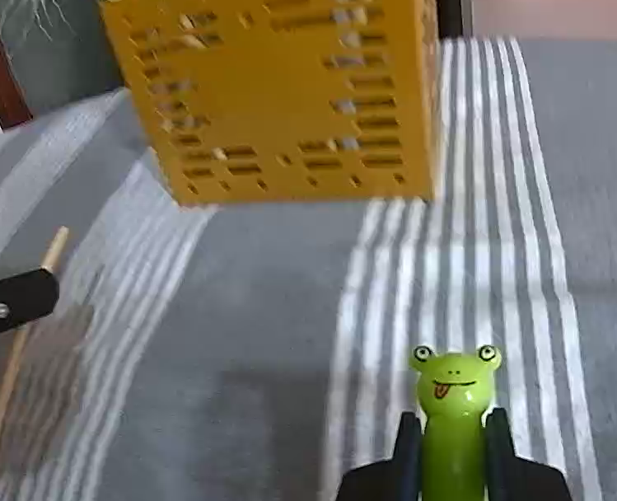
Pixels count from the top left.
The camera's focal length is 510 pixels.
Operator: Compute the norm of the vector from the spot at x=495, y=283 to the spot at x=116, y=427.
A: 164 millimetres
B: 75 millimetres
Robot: A
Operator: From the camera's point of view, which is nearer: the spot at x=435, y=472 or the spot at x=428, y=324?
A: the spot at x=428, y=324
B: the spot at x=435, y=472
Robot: B
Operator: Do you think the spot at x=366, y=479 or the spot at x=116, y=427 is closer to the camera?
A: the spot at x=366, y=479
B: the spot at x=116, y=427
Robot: A
